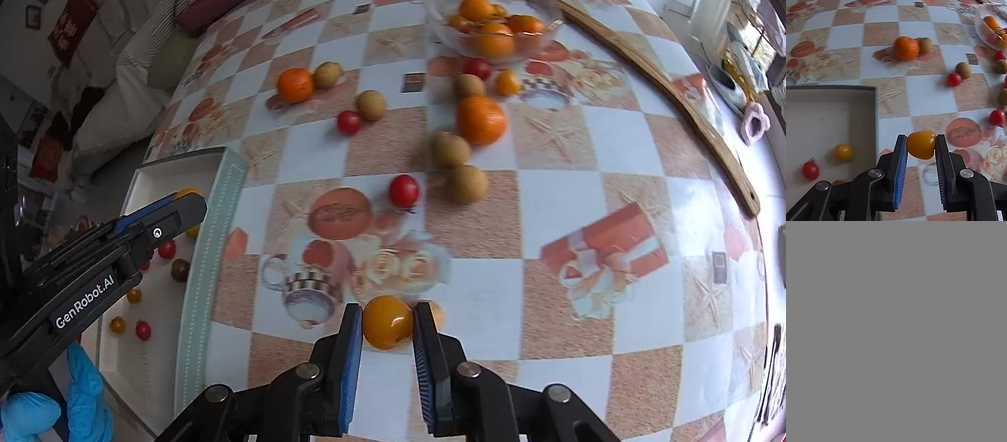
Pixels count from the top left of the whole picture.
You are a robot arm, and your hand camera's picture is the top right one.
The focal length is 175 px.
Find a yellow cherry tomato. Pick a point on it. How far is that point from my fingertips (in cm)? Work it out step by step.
Where the fingertips would meet: pixel (921, 140), depth ≈ 13.1 cm
Yellow cherry tomato: pixel (921, 144), depth ≈ 11.4 cm
Forward = object depth − fingertip depth = 11.4 − 13.1 = -1.7 cm
Right of the fingertips ≈ 0.0 cm
Down from the fingertips ≈ -0.1 cm
Total distance = √(forward² + right² + down²) = √((-1.7)² + 0.0² + (-0.1)²) = 1.7 cm
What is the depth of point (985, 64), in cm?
29.3
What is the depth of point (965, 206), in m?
0.066
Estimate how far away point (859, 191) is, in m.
0.065
